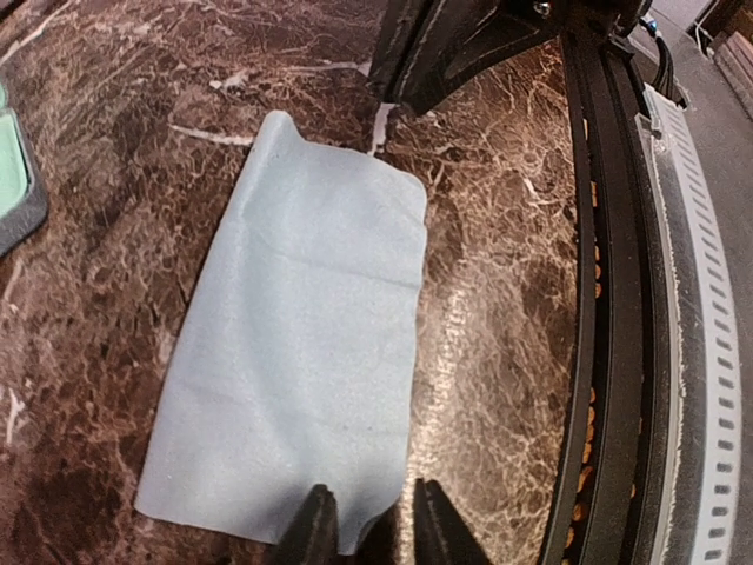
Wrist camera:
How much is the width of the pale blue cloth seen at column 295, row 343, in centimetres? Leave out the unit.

7.1

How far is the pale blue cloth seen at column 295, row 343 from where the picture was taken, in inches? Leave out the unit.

4.7

